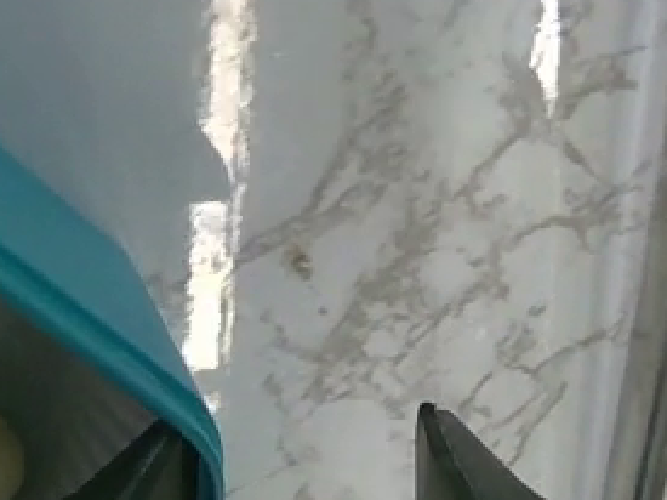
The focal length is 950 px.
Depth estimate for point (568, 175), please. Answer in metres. Around 0.214 m
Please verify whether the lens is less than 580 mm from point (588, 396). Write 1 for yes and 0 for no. 1
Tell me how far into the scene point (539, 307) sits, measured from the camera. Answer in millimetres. Around 227 mm
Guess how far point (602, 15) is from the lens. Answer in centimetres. Around 20.1 cm
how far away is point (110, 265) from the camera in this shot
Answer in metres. Around 0.161 m
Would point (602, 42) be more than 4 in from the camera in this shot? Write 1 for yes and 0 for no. 1
